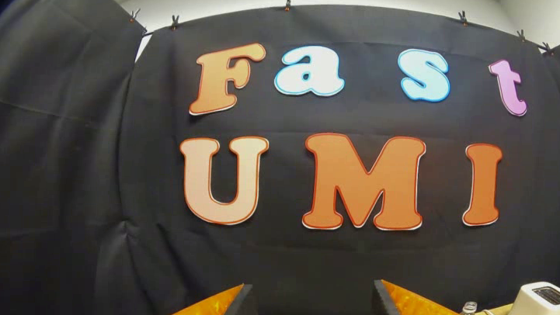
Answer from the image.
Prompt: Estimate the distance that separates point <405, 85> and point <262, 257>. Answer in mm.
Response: Roughly 788 mm

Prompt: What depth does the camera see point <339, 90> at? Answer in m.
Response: Roughly 0.757 m

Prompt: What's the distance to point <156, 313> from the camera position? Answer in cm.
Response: Roughly 71.2 cm

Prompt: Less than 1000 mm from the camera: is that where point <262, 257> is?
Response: Yes

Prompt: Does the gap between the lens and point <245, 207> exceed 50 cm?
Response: Yes

